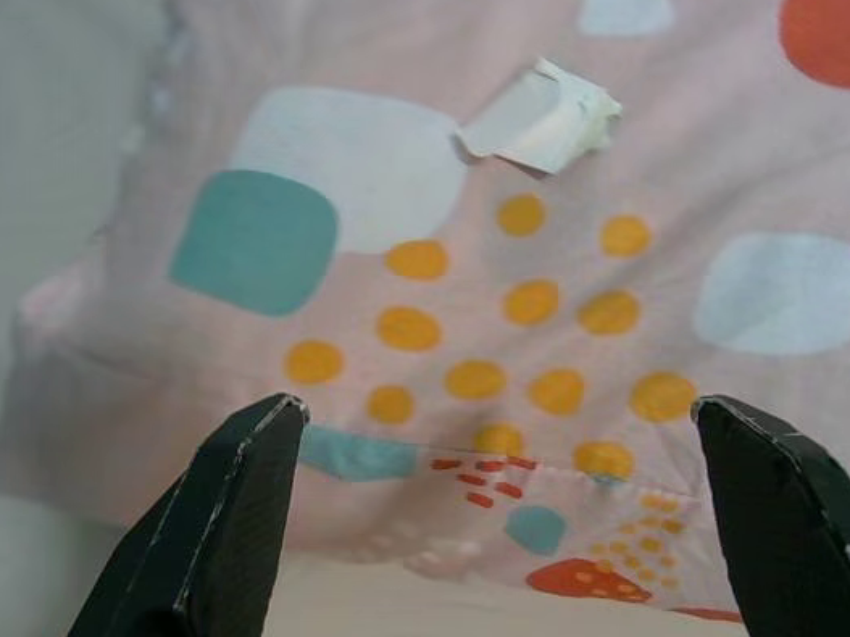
> Can the hand, opened 0.6 inches, get around the small white tag?
no
> Tell me the distance from the viewpoint to the small white tag.
8 inches
